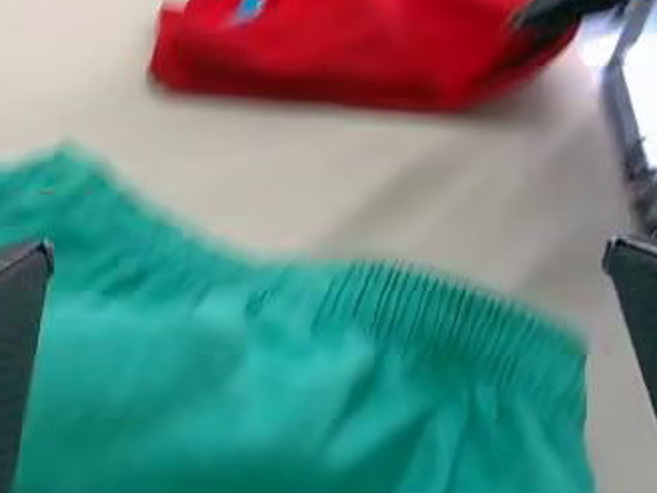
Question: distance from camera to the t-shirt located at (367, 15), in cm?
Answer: 43.3 cm

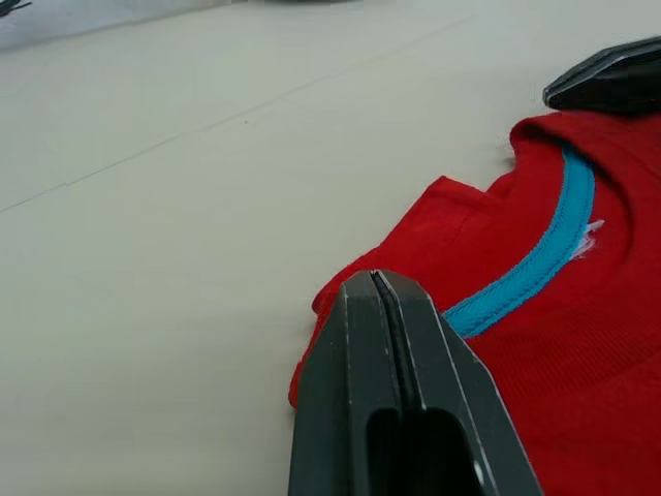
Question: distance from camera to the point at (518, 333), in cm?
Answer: 9.4 cm

